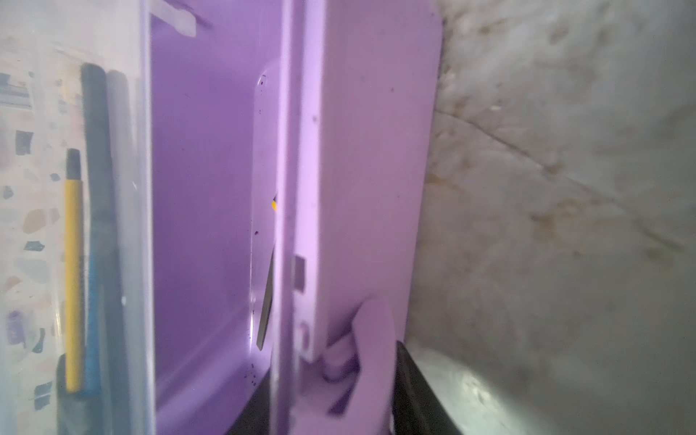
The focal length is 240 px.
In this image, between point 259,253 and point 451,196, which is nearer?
point 451,196

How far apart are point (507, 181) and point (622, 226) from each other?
0.029m

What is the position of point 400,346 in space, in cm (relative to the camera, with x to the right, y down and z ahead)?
(2.1, 4.4, 8.8)

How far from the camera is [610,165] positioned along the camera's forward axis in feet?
0.218

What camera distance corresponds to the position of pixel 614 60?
0.214 feet

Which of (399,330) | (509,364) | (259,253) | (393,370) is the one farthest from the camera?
(259,253)

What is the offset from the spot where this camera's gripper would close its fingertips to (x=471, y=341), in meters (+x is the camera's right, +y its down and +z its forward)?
(0.049, -0.006, -0.002)

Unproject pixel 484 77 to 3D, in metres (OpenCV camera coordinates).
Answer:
(0.050, -0.046, 0.086)

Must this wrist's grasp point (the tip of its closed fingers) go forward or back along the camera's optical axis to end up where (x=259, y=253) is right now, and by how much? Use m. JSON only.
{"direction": "forward", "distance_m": 0.083}

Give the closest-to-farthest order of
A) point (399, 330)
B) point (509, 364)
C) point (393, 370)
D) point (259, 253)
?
point (393, 370), point (509, 364), point (399, 330), point (259, 253)

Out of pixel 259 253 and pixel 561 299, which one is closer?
pixel 561 299

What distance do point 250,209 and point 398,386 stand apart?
143mm

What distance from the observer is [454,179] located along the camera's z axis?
9.4cm

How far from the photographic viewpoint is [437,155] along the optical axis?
0.098m

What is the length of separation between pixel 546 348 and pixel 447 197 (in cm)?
5.5

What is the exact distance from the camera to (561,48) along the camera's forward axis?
7.2cm

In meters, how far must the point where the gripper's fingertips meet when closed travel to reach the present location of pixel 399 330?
0.027

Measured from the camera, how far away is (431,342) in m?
0.104

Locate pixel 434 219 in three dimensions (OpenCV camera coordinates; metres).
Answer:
(0.038, 0.001, 0.101)

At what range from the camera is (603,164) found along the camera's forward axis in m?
0.068

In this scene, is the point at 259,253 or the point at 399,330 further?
the point at 259,253

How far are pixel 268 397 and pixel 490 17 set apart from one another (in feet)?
0.434

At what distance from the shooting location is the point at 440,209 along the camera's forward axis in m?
0.099

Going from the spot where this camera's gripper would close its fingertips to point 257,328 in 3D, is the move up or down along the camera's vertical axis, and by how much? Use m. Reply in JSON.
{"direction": "down", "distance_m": 0.029}

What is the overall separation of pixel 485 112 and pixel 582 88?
25 millimetres

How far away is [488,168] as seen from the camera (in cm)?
8.7
